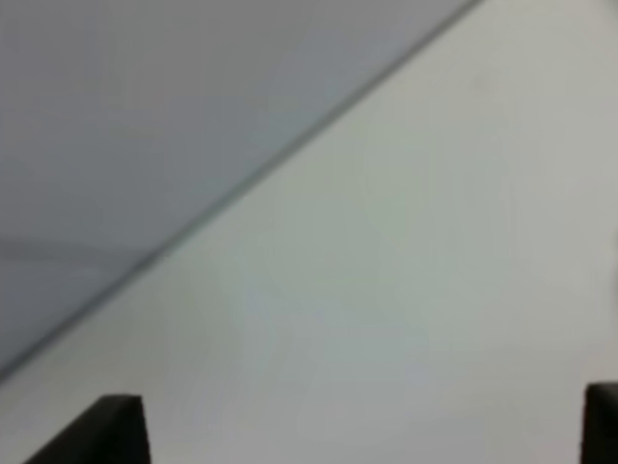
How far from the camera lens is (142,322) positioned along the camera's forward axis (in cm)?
36.8

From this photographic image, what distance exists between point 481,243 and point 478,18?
10.7cm

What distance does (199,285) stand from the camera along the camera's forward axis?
0.365 metres

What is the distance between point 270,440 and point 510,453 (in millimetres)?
107

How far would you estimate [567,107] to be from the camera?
343 millimetres

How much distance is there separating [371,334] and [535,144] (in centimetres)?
11.4

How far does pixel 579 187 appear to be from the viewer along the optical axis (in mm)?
336

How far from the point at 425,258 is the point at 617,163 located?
0.094 meters

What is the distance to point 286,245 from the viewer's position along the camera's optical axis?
1.175 ft

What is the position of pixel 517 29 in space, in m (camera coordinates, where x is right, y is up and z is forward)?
(0.096, 0.094, 0.353)

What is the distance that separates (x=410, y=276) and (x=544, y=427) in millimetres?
86

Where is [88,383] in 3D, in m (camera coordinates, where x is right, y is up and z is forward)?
(-0.106, -0.073, 0.370)

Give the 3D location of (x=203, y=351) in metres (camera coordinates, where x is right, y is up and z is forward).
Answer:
(-0.050, -0.056, 0.360)

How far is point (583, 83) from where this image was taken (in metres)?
0.344

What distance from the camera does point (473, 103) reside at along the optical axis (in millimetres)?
352

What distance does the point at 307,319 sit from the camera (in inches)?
13.83

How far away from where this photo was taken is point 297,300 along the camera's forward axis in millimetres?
353
